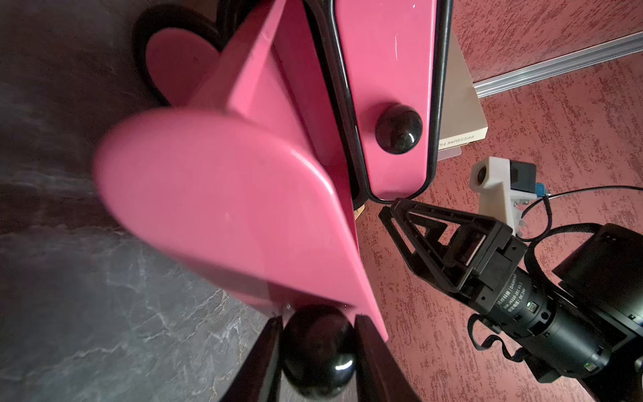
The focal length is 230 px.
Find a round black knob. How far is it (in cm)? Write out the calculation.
Position in the image: (398, 129)
Edges: (382, 113), (415, 145)
Size in the image = √((415 - 382)² + (145 - 113)²) = 46 px
Real size ≈ 2.9 cm
Depth = focal length · real size / size in the image = 230 · 2.9 / 46 = 14.5 cm
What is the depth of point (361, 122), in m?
0.162
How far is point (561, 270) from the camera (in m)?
0.205
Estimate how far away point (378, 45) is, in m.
0.127
